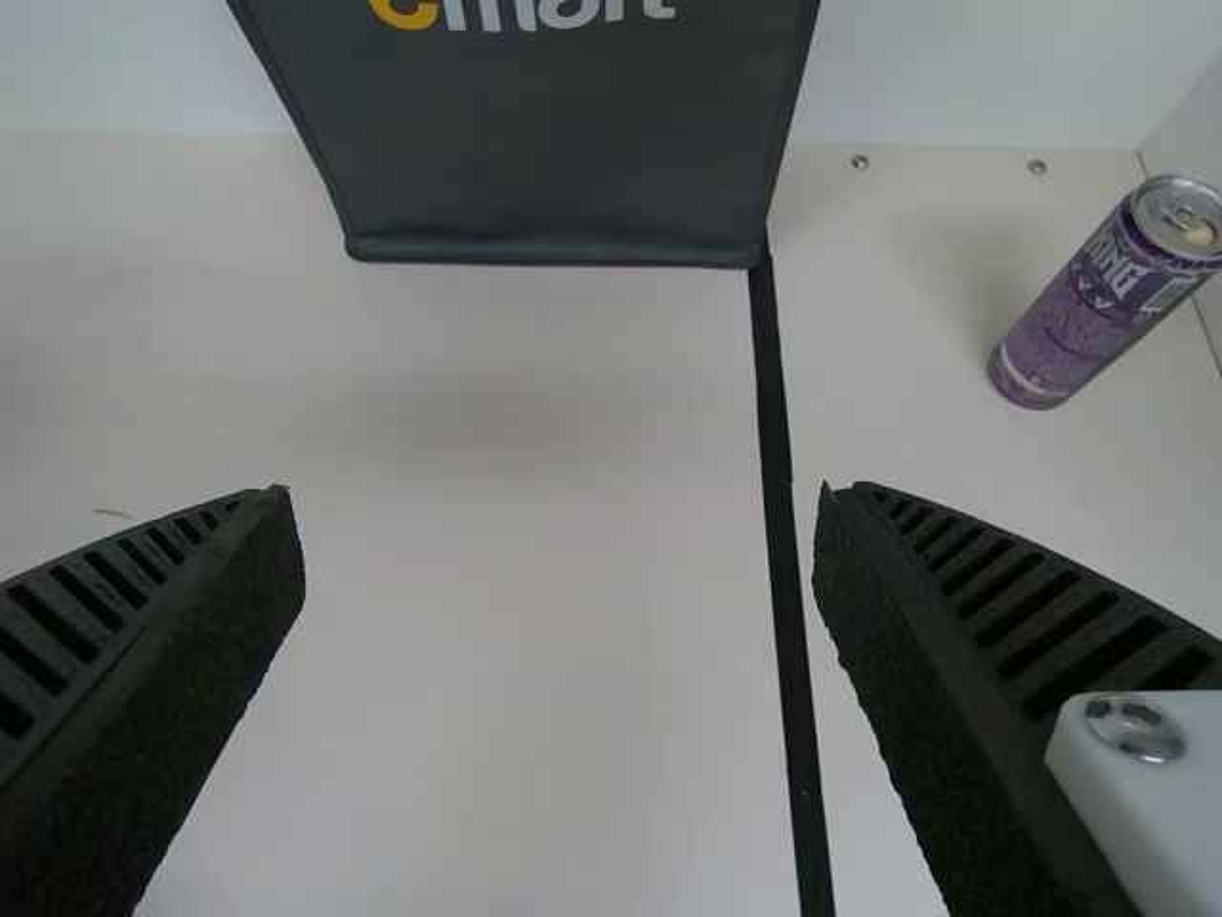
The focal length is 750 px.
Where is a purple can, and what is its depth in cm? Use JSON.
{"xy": [1098, 306], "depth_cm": 39.9}
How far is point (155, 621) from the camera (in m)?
0.080
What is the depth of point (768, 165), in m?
0.467
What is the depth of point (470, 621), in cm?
43.0
